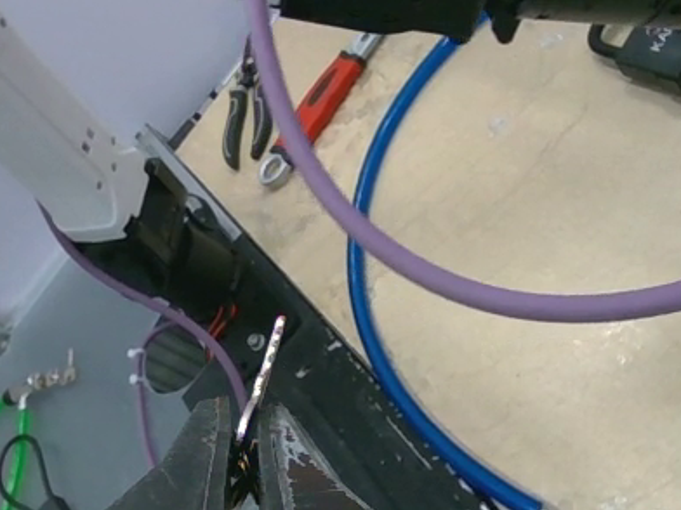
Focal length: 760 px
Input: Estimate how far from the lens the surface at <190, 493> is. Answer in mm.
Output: 89 mm
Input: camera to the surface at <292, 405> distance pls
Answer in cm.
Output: 53 cm
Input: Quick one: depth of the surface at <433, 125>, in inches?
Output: 23 in
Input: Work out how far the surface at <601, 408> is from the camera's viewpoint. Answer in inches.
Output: 16 in
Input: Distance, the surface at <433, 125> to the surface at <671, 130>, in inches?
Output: 7 in
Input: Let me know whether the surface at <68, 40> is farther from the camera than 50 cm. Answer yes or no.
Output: yes
